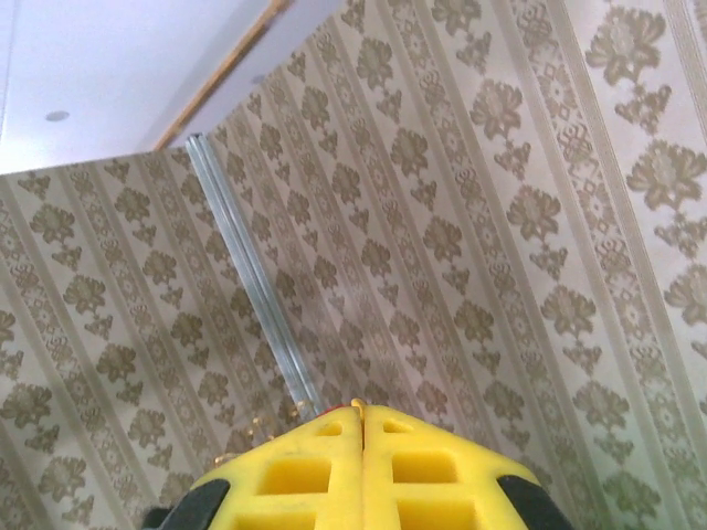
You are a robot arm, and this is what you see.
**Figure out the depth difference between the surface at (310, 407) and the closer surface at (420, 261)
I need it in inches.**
13.0 inches

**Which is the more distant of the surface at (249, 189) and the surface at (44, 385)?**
the surface at (249, 189)

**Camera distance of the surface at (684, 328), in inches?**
18.3 inches

